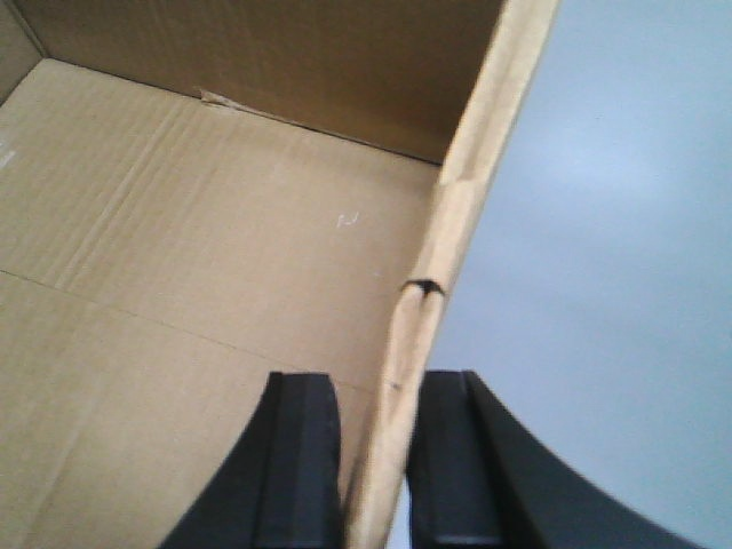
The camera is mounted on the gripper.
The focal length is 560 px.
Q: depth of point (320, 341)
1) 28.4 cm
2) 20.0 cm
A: 1
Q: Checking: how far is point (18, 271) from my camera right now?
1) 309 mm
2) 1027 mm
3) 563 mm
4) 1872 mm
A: 1
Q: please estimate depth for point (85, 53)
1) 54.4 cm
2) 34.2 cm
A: 2
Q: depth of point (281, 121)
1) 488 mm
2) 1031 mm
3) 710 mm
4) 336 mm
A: 4
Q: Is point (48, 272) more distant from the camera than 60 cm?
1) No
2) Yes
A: 1
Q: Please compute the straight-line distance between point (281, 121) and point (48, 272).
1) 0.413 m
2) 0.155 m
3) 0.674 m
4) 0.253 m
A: 2
